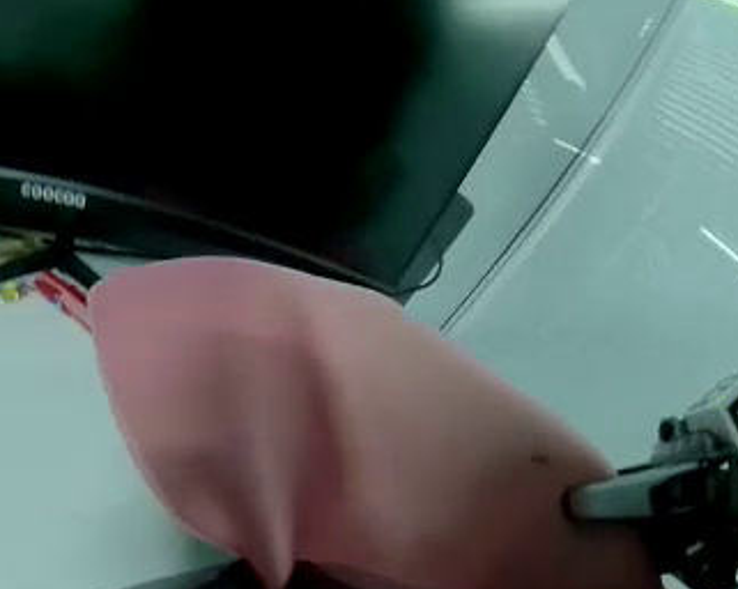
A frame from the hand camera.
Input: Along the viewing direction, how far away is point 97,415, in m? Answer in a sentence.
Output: The range from the camera to point 97,415 is 0.17 meters.
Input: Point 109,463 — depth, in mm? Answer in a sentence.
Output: The depth of point 109,463 is 153 millimeters.
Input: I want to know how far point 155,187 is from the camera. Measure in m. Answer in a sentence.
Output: Point 155,187 sits 0.21 meters from the camera.
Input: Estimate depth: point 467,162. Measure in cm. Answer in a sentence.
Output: Point 467,162 lies at roughly 34 centimeters from the camera.
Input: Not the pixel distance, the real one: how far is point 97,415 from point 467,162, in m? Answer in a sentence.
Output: The actual distance between point 97,415 and point 467,162 is close to 0.37 meters.
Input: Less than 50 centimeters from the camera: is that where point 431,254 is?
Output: no
